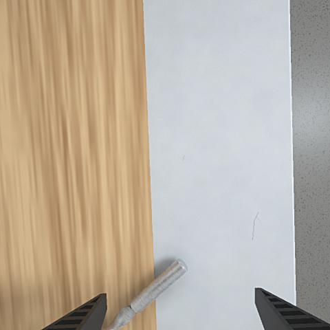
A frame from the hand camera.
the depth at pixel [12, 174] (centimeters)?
About 19.7 centimeters.
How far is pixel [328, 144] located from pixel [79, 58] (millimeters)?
About 1063 millimeters.
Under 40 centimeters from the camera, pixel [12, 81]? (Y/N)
Y.
